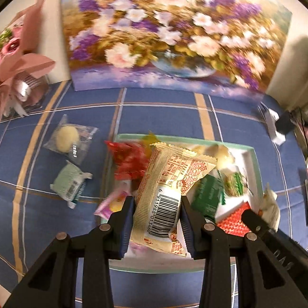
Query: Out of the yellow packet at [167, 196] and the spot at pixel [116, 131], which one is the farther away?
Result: the spot at pixel [116, 131]
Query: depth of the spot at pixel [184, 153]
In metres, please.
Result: 0.109 metres
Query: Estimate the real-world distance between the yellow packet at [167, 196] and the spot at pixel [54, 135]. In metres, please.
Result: 0.286 metres
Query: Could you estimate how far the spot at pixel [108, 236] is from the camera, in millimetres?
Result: 68 millimetres
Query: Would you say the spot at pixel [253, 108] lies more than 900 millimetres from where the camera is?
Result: no
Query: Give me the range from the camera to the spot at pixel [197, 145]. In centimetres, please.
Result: 27.6 centimetres
